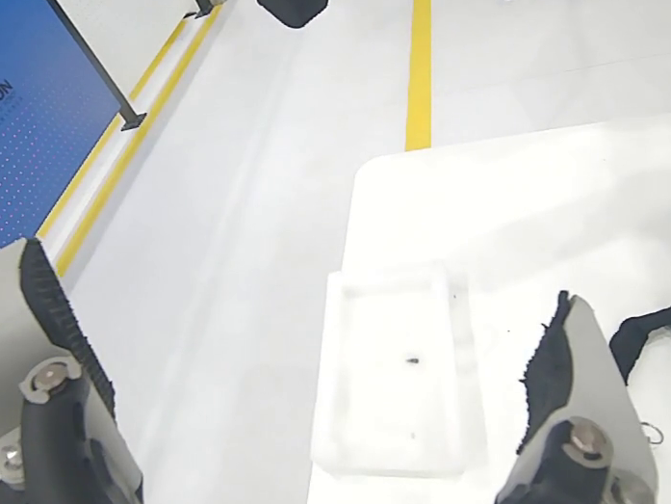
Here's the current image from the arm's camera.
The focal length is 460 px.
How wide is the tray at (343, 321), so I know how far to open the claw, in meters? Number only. 0.186
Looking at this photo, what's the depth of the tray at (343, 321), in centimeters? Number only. 62.1
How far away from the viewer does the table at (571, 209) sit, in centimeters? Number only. 63.1
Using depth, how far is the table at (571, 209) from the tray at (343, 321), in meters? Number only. 0.354
